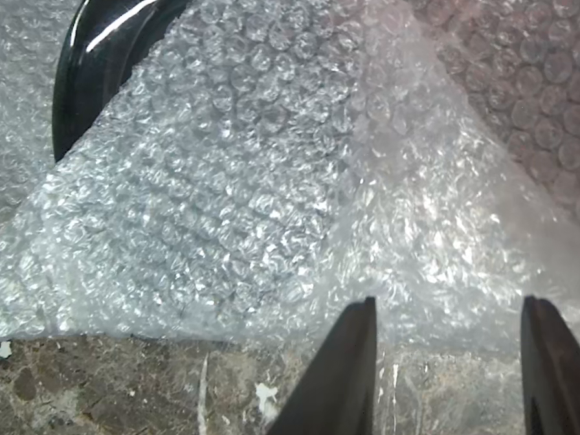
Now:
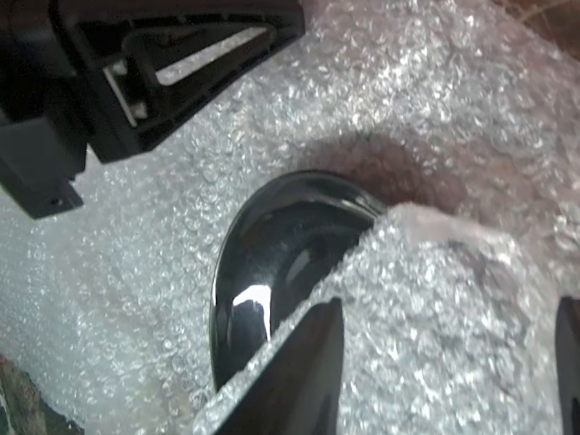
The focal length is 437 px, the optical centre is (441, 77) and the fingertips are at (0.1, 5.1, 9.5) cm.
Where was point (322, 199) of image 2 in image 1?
out of view
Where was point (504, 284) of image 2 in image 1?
out of view
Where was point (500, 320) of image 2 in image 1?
[341, 3]
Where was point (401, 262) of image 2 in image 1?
out of view
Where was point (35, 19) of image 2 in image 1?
out of view
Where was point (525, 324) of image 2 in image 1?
[362, 3]
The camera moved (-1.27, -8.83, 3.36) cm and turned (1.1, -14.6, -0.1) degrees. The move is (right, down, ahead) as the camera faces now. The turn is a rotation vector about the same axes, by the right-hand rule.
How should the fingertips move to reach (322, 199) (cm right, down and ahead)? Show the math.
In image 1: out of view, so can't triangulate
Depth by eye ≈ 17.2 cm
Right of the camera ≈ -4.7 cm
Down from the camera ≈ 4.5 cm
From the fingertips = (right, down, depth) - fingertips = (-4.7, 4.5, 17.2) - (0.1, 5.1, 9.5) = (-4.8, -0.6, 7.7) cm
Is that point where the fingertips would close? no
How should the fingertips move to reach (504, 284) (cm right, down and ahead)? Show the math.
In image 1: out of view, so can't triangulate
Depth by eye ≈ 14.1 cm
Right of the camera ≈ 2.0 cm
Down from the camera ≈ 6.2 cm
From the fingertips = (right, down, depth) - fingertips = (2.0, 6.2, 14.1) - (0.1, 5.1, 9.5) = (1.9, 1.1, 4.6) cm
Is that point where the fingertips would close? no
